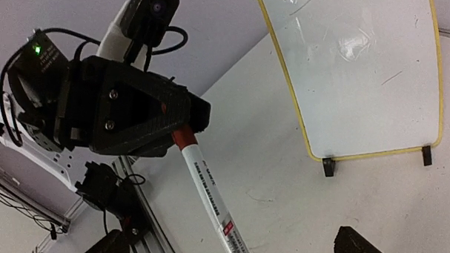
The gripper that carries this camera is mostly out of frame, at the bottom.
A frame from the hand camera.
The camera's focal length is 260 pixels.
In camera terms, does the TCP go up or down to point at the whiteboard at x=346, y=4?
Up.
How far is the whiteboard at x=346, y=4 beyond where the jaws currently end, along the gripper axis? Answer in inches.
9.2 inches.
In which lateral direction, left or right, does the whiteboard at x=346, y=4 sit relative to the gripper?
Right.
